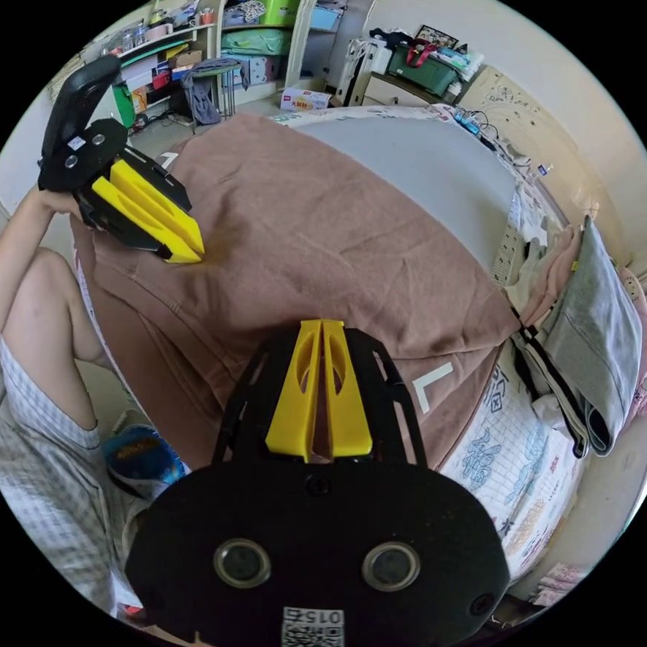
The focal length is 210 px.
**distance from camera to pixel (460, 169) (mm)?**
417

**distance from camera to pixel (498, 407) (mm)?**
244

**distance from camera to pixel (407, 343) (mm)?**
192

